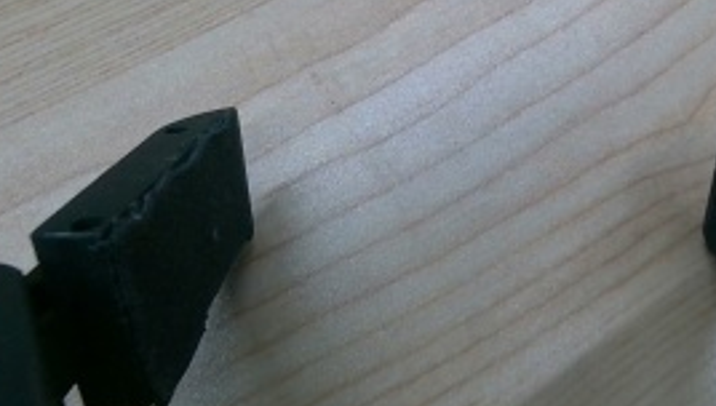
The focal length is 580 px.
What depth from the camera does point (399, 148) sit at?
108 millimetres

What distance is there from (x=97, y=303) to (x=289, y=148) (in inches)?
1.95

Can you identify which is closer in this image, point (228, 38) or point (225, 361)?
point (225, 361)

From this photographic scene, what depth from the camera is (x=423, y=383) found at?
9.4 cm

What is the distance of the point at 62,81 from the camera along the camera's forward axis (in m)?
0.121

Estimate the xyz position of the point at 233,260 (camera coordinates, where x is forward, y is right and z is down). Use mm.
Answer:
(97, -19, 9)

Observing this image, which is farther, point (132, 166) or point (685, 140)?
point (685, 140)

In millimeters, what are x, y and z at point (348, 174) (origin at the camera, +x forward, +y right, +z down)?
(107, -1, -5)

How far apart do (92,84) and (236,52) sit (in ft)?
0.092

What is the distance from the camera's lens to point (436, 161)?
0.106m

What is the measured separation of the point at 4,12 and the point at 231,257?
0.079 m

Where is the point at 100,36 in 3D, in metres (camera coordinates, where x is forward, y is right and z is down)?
(0.124, -0.052, -0.034)

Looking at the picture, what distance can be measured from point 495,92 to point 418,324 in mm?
46

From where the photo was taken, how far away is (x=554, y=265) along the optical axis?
0.097 meters

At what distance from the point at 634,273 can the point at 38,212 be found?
105mm

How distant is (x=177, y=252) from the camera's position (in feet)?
0.254

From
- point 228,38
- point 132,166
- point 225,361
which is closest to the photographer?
point 132,166

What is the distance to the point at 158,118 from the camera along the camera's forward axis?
116mm

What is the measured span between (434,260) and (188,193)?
0.042 meters

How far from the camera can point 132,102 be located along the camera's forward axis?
4.62 inches

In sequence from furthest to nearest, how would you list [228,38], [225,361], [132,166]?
[228,38], [225,361], [132,166]

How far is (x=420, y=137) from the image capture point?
0.355 ft
